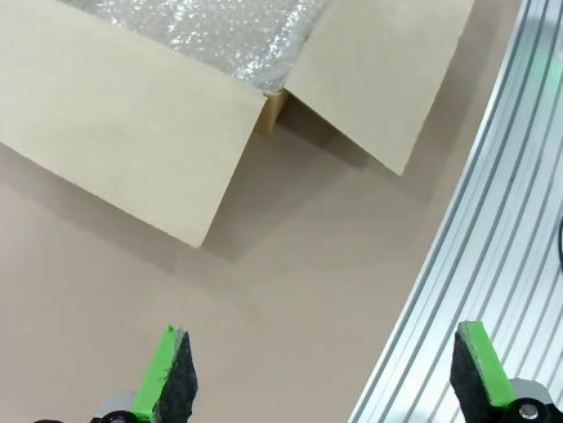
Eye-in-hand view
- quick q: the spot at (530,243) farther from cam than the spot at (201,324)?
- yes
- Which is the far one, the spot at (398,265) or the spot at (541,346)?
- the spot at (541,346)
- camera to the spot at (168,74) longer than camera to the spot at (269,164)?
- no
- If you stretched a string from the spot at (168,74) straight to the spot at (343,412), how long would it be?
- 0.307 meters
- How far back from the lens is the spot at (343,412)?
- 0.377 meters
